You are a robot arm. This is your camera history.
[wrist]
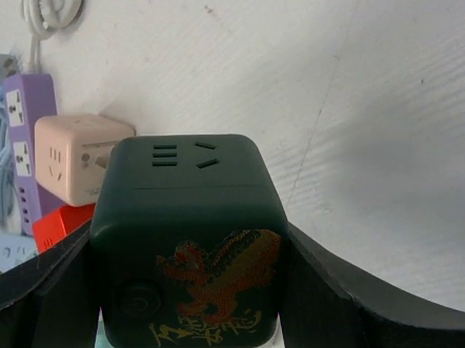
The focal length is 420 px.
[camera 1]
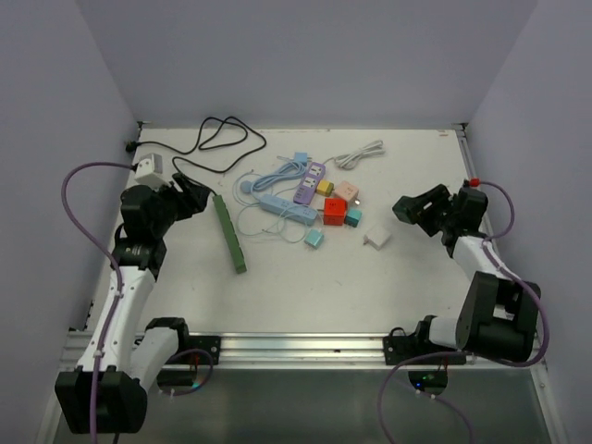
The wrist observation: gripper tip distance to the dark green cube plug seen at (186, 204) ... 40 millimeters.
